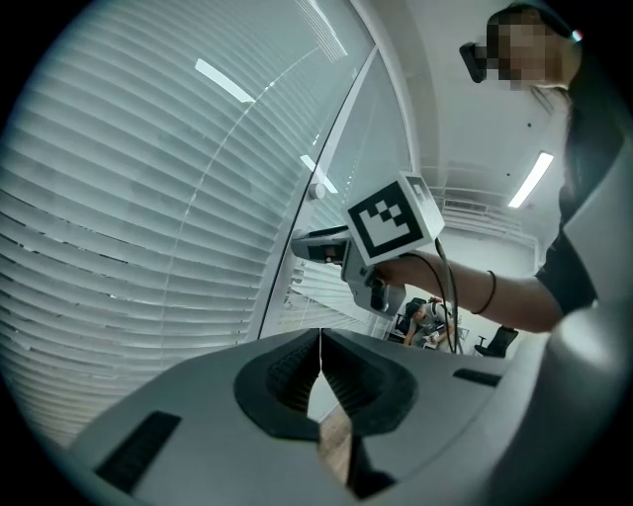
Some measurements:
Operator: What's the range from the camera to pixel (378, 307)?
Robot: 18.0 cm.
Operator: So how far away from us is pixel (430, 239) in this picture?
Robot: 9.8 cm.
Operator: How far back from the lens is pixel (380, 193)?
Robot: 11.3 cm.
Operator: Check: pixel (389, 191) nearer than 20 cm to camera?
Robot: Yes.
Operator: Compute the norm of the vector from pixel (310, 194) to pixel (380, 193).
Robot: 19.7 cm.
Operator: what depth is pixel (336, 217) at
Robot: 40.3 cm.
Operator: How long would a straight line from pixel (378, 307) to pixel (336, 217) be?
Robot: 28.1 cm.
